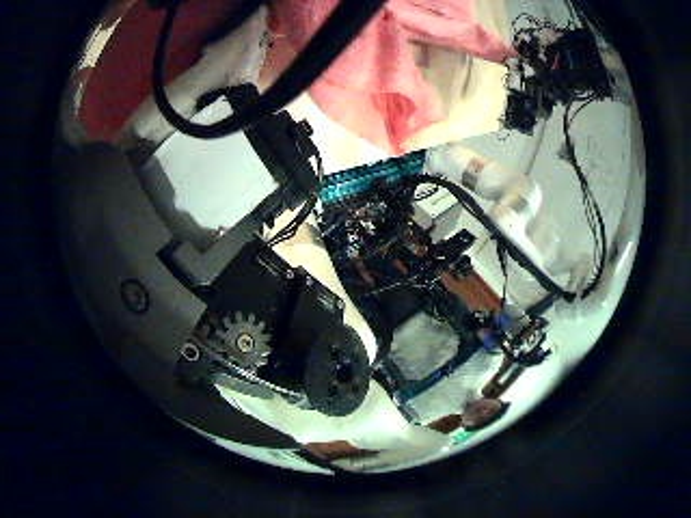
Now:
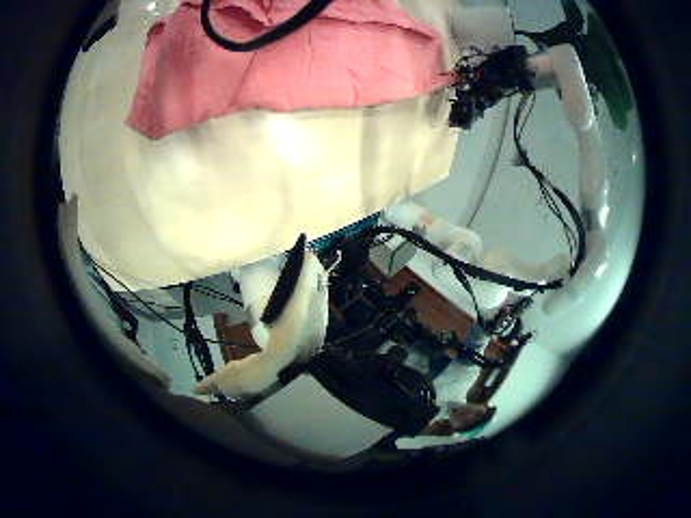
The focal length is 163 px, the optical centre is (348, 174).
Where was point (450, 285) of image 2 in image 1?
[486, 266]
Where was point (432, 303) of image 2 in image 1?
[466, 282]
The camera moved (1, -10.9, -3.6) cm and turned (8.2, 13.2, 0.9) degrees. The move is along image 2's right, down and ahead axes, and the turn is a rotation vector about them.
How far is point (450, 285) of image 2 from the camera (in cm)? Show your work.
In image 1: (486, 266)
Lens distortion: too large to triangulate
Depth ≈ 115.8 cm
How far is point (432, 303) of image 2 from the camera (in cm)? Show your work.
In image 1: (466, 282)
Lens distortion: too large to triangulate
Depth ≈ 112.8 cm
